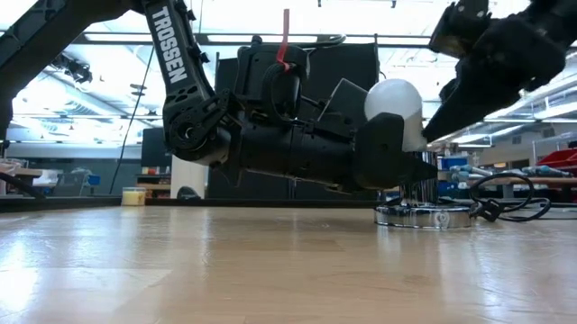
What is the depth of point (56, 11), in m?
0.346
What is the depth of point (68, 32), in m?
0.372
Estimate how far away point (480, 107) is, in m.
0.275
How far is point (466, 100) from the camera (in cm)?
28.3
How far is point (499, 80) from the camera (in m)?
0.256
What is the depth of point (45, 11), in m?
0.348
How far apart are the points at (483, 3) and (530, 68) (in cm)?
9.9
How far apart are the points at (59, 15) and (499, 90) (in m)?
0.480
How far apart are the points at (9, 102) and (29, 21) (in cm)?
11.2
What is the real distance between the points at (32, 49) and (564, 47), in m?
0.575
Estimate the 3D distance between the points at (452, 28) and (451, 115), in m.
0.094
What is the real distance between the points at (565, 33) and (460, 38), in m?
0.087
